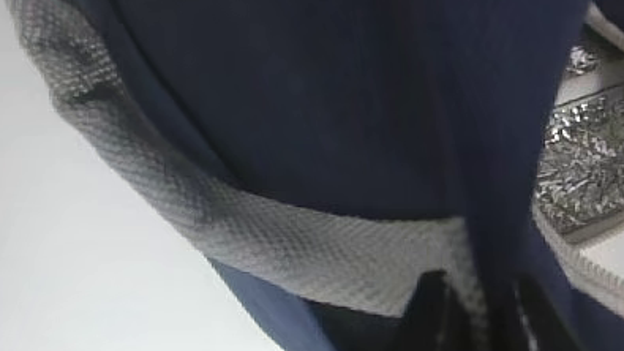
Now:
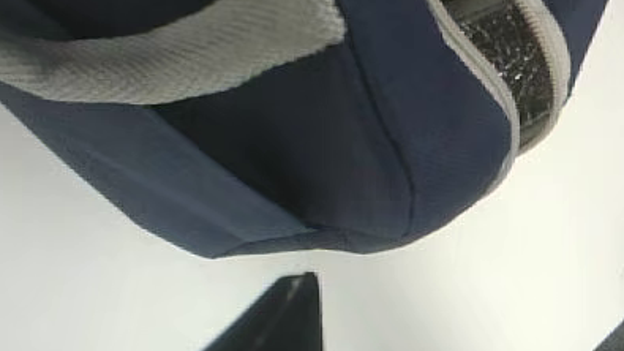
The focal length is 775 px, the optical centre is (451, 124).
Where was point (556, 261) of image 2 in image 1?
out of view
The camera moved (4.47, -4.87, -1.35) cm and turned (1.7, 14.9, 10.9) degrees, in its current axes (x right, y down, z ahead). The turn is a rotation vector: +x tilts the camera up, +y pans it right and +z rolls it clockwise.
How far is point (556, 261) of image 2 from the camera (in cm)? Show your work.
Same point in image 1: out of view, so can't triangulate
Depth ≈ 42.8 cm
